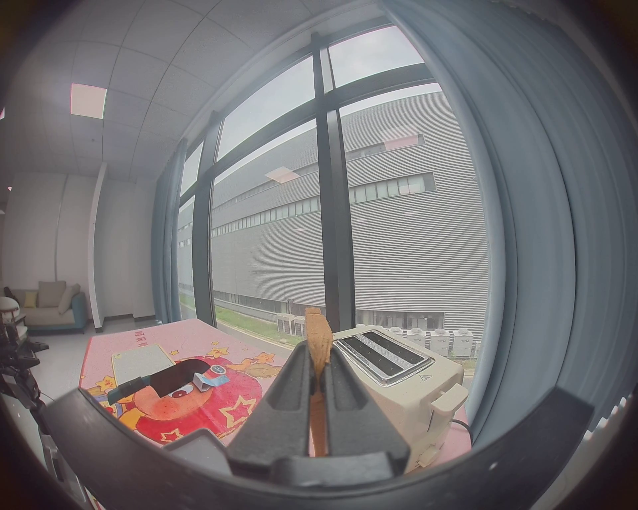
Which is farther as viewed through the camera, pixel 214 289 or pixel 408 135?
pixel 214 289

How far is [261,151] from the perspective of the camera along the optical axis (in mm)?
1162

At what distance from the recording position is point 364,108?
2.377 feet

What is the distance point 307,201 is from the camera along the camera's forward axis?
3.075 ft

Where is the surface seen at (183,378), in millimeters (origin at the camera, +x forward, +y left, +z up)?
(290, 324, -296)

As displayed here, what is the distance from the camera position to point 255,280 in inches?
46.40

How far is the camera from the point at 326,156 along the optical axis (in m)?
0.701

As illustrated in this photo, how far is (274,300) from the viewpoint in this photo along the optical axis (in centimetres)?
108.3

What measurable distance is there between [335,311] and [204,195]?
5.638 ft

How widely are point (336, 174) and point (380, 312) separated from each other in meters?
0.629

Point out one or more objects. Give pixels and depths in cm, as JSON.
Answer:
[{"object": "cream two-slot toaster", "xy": [398, 379], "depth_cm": 15.9}]

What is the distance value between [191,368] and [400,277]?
0.752 metres

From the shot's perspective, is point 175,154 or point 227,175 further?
point 175,154

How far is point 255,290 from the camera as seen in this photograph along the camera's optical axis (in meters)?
1.189

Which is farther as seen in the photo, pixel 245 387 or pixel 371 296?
pixel 371 296

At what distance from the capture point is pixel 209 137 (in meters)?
1.503

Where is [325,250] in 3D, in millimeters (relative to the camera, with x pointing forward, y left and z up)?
(705, -29, 21)

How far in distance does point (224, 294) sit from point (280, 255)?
2.680ft
